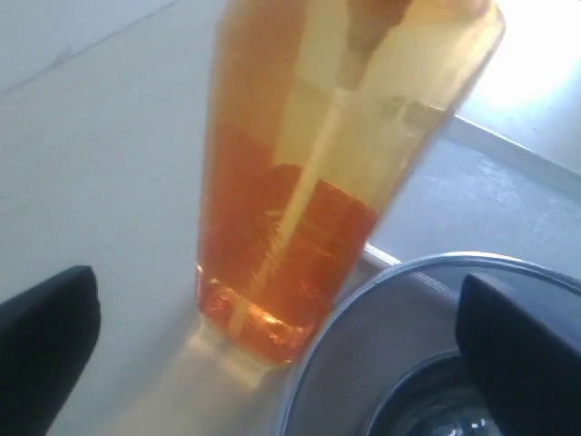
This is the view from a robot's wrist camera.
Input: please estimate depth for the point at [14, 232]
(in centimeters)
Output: 29.9
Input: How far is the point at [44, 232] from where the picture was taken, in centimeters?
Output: 30.1
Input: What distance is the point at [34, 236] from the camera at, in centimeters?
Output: 29.8
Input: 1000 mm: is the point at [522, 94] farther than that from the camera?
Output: No.
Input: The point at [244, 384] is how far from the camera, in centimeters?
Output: 25.5
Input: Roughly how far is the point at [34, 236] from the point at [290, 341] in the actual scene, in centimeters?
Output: 18.1
